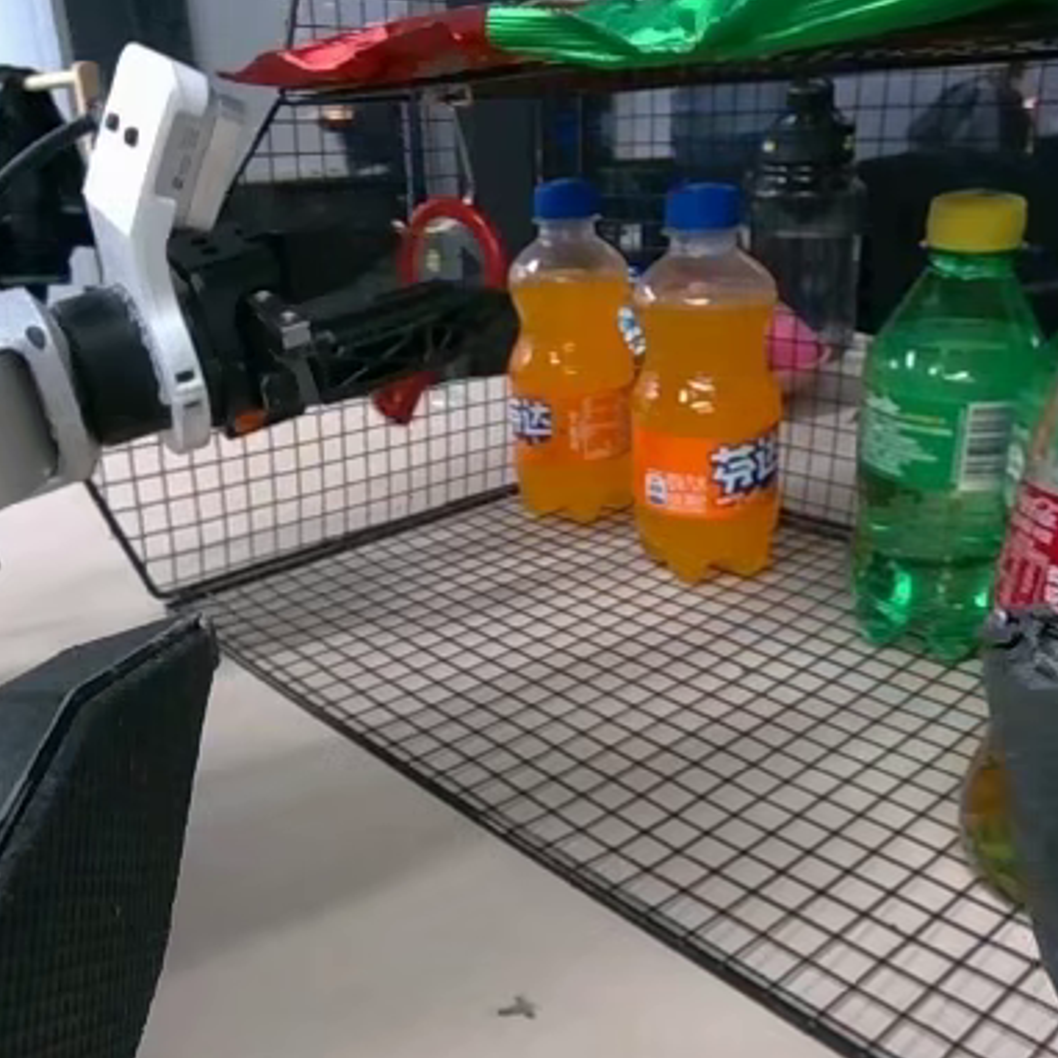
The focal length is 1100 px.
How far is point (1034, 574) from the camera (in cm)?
27.3
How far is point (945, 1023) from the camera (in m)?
0.244
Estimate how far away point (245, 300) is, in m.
0.327
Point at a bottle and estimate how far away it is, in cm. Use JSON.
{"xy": [707, 408], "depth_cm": 44.0}
